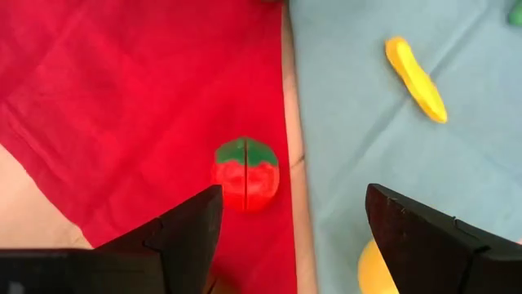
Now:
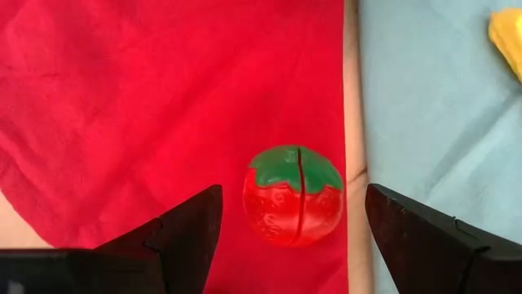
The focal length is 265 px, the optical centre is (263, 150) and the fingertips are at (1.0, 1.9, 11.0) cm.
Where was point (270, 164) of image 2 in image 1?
[226, 151]
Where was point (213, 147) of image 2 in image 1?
[191, 144]
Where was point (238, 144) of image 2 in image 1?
[209, 141]
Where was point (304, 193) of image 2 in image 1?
[247, 166]
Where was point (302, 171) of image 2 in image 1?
[246, 153]
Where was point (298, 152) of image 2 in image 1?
[245, 141]
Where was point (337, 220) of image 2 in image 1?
[275, 187]
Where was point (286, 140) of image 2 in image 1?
[244, 136]
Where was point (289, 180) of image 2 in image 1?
[238, 160]
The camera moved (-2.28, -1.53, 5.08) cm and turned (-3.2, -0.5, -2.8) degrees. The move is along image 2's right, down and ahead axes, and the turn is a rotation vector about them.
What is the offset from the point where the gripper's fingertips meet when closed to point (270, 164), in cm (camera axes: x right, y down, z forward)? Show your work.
Same point in image 1: (226, 151)
Lens distortion: small
Corrected for the turn = (226, 151) rotated by (3.2, 0.5, 2.8) degrees = (229, 134)
Parallax in x = 229 − 270 = -41 px
Pixels from centre = 229 − 263 = -34 px
Depth = (focal length × move right − pixels from centre × move ahead) / parallax = (265 × (-2.28) − (-34) × 5.08) / (-41) = (-604.2 − (-172.72)) / (-41) = -431.48 / (-41) = 10.5 cm
Right of the camera = (x − centre x) × depth / focal length = (270 − 263) × 10.5 / 265 = 0.3 cm
Down from the camera = (y − centre y) × depth / focal length = (164 − 150) × 10.5 / 265 = 0.6 cm
From the fingertips = (right, down, depth) − fingertips = (0.3, 0.6, 10.5) − (1.0, 1.9, 11.0) = (-0.7, -1.3, -0.5) cm
Between the fingers? maybe
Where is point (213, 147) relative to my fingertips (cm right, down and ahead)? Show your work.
Same point in image 1: (191, 144)
Lens distortion: small
Corrected for the turn = (191, 144) rotated by (3.2, 0.5, 2.8) degrees = (194, 126)
Parallax in y = 126 − 147 = -21 px
Pixels from centre = 126 − 150 = -24 px
Depth = (focal length × move down − pixels from centre × move ahead) / parallax = (265 × (-1.53) − (-24) × 5.08) / (-21) = (-405.45 − (-121.92)) / (-21) = -283.53 / (-21) = 13.5 cm
Right of the camera = (x − centre x) × depth / focal length = (213 − 263) × 13.5 / 265 = -2.5 cm
Down from the camera = (y − centre y) × depth / focal length = (147 − 150) × 13.5 / 265 = -0.2 cm
From the fingertips = (right, down, depth) − fingertips = (-2.5, -0.2, 13.5) − (1.0, 1.9, 11.0) = (-3.5, -2.1, 2.5) cm
Between the fingers? no
